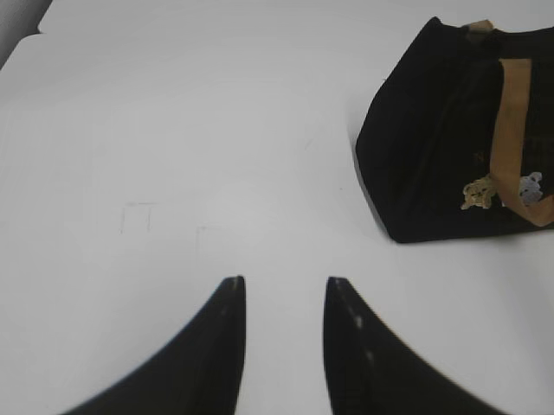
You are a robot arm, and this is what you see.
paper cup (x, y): not in this picture
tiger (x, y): tiger not visible
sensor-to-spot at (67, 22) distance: 75.5 cm
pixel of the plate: no plate in view
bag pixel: (433, 139)
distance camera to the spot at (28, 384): 34.4 cm
